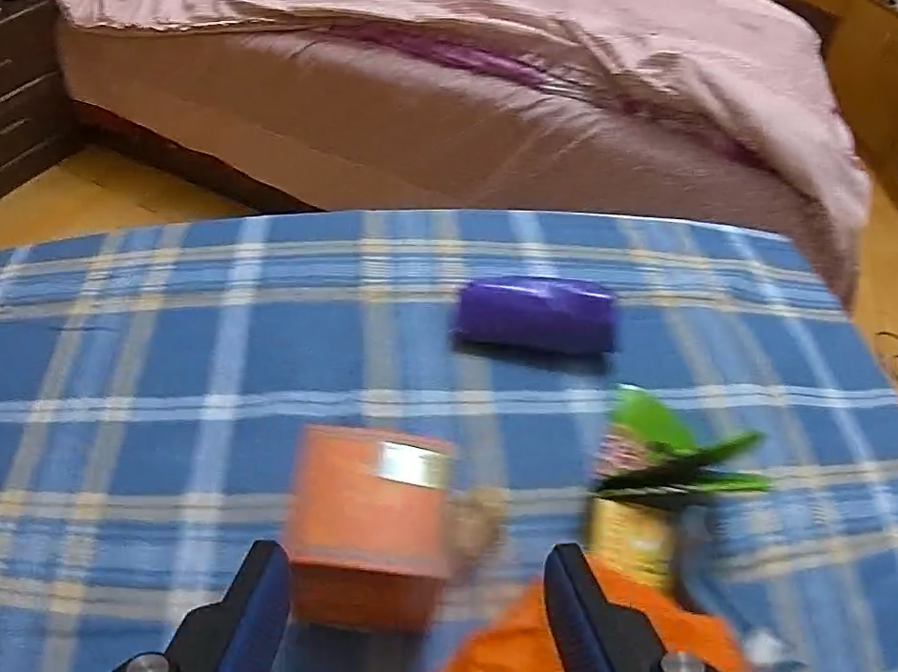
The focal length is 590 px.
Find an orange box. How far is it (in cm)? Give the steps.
Location: (370, 528)
Endpoints: (287, 523), (445, 534)
Size in pixels = √((445 - 287)² + (534 - 523)²) = 158 px
Real size ≈ 4.1 cm
Depth = focal length · real size / size in pixels = 590 · 4.1 / 158 = 15.3 cm
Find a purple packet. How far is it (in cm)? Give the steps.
Location: (534, 316)
Endpoints: (455, 312), (616, 324)
Size in pixels = √((616 - 455)² + (324 - 312)²) = 161 px
Real size ≈ 7.2 cm
Depth = focal length · real size / size in pixels = 590 · 7.2 / 161 = 26.4 cm
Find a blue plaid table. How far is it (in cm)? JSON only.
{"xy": [96, 385], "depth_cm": 23.1}
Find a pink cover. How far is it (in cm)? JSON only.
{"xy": [479, 22], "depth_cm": 74.6}
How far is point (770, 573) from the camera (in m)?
0.196
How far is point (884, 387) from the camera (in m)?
0.267
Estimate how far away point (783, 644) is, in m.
0.164
